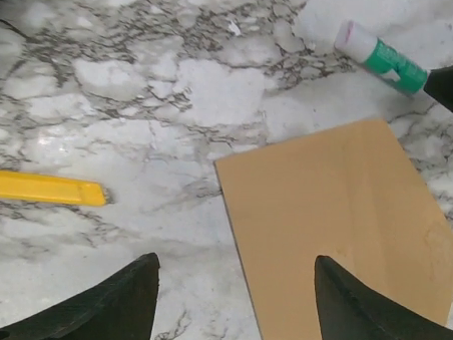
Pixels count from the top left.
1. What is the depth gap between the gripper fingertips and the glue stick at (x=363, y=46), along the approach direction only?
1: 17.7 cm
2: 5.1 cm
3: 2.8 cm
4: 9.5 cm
1
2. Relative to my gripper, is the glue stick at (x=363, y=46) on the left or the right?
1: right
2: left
1
